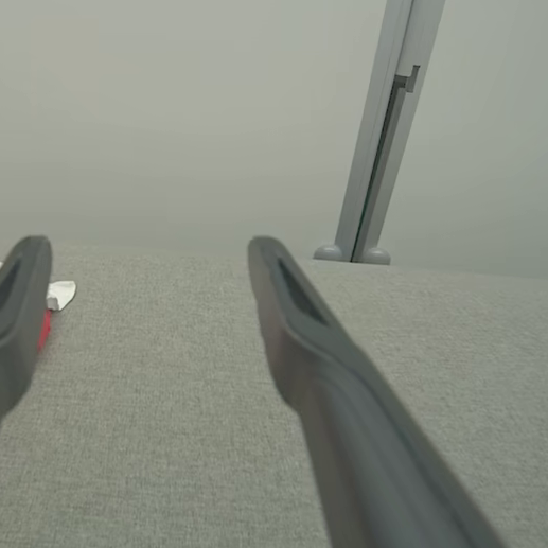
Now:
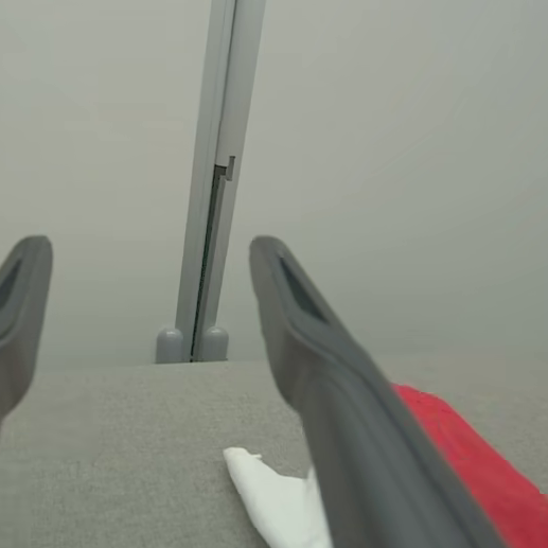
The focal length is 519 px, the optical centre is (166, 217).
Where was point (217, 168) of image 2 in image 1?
[398, 78]
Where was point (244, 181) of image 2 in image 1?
[426, 92]
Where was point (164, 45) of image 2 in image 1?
out of view
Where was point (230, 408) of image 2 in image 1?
[412, 297]
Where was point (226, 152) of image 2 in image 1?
[409, 61]
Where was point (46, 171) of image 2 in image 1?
[222, 77]
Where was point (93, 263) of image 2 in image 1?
[260, 172]
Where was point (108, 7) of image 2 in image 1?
out of view
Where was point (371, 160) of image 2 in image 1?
out of view
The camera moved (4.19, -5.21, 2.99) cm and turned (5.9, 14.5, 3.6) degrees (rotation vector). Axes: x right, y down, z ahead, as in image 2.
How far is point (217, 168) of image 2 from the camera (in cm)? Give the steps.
Same point in image 1: (398, 78)
Lens distortion: small
Without the rotation = (398, 78) rotated by (-5.9, -14.5, -3.6) degrees = (244, 133)
Parallax in y = 133 − 168 = -35 px
Pixels from centre = 133 − 217 = -84 px
Depth = (focal length × move down − pixels from centre × move ahead) / parallax = (519 × (-5.21) − (-84) × 2.99) / (-35) = (-2703.99 − (-251.16)) / (-35) = -2452.83 / (-35) = 70.1 cm
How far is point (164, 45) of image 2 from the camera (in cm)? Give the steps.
Same point in image 1: out of view, so can't triangulate
Depth by eye ≈ 62.8 cm
